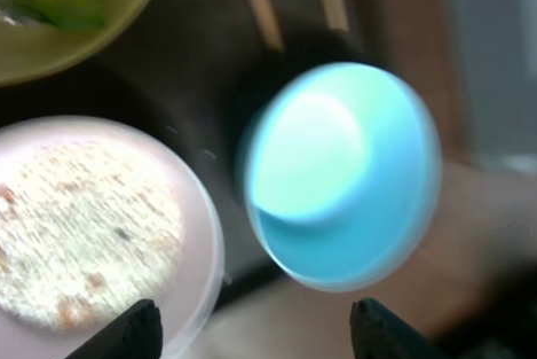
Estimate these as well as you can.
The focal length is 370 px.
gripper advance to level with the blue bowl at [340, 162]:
15.8 cm
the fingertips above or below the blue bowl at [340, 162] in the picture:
below
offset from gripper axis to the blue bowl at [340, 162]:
right 5.8 cm; down 2.2 cm
